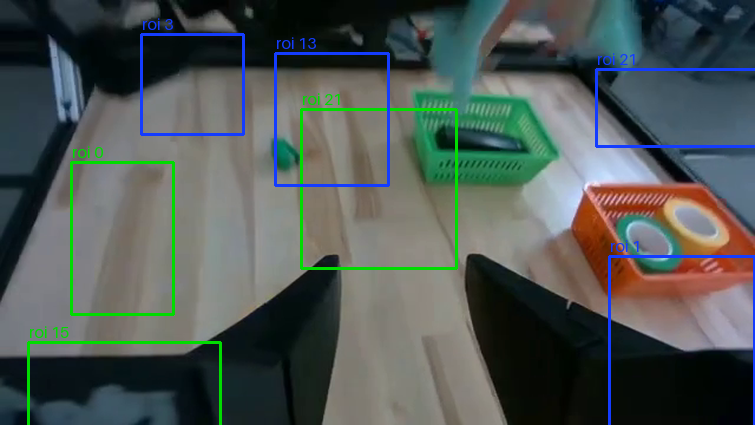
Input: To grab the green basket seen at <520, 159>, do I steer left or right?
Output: Right, as far as I can tell.
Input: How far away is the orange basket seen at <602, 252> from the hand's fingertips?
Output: About 0.335 m straight-line.
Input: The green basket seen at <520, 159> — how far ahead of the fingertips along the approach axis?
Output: 0.306 m.
